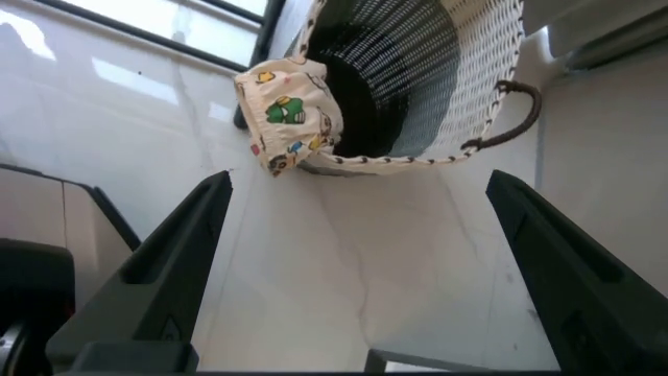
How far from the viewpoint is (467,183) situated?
4.548 ft

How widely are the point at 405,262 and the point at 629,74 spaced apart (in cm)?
120.4

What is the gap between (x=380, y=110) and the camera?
3.881ft

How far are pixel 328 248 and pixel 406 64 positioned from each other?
65.8 cm

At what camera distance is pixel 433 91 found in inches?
39.27

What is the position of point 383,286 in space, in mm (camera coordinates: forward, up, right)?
(1182, -346, 181)

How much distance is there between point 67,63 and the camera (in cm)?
88.9

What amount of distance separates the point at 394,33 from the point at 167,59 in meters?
0.692

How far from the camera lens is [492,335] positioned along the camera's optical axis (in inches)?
52.99

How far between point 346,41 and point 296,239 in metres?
0.654

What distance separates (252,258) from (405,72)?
77.5cm

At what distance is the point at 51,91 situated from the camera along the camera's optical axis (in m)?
0.868

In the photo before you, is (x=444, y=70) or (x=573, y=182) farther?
(x=573, y=182)

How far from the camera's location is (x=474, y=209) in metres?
1.391

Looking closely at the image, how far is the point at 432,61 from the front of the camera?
102.4 cm

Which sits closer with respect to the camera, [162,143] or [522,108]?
[162,143]

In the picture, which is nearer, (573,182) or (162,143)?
(162,143)

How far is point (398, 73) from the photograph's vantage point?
1.126m

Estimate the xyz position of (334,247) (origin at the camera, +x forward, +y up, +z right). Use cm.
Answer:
(112.6, -19.6, 0.8)

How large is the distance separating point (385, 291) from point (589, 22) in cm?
139.3

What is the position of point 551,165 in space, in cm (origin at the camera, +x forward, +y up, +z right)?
(152.1, 10.5, 100.4)
